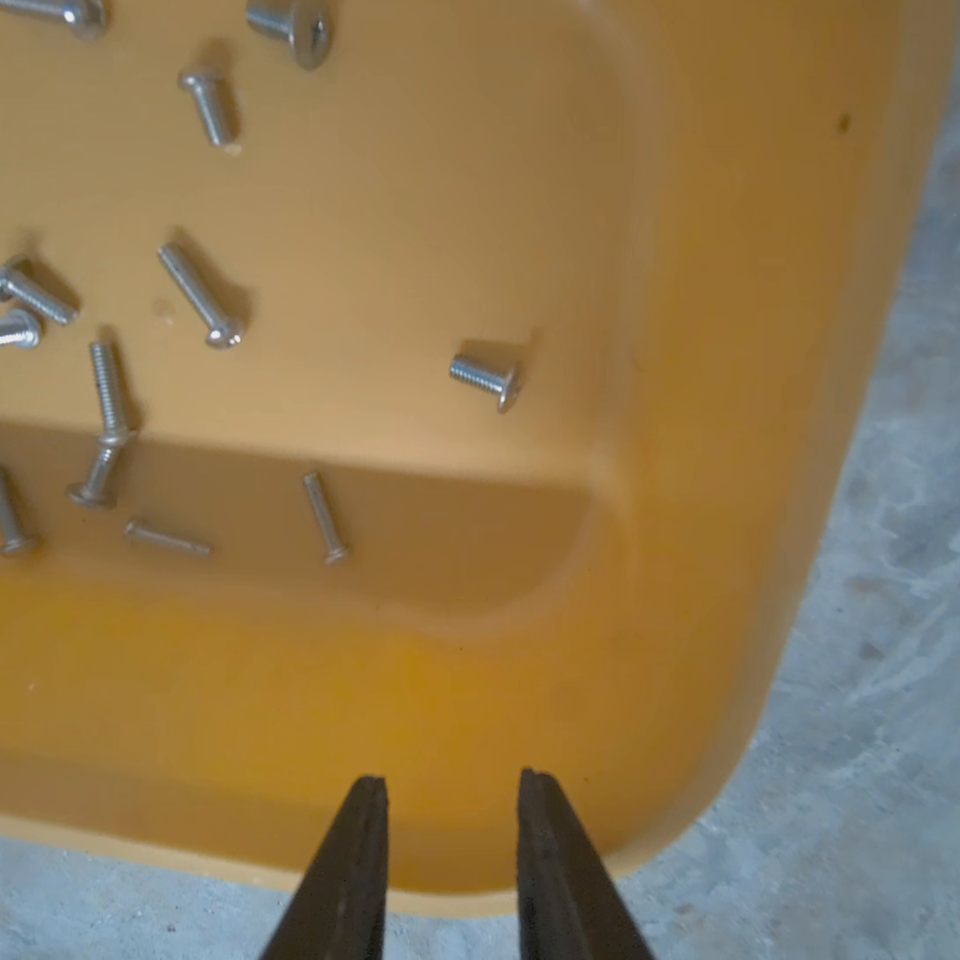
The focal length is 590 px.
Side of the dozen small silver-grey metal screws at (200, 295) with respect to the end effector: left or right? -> Left.
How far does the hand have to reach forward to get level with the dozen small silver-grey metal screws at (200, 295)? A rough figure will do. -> 8 cm forward.
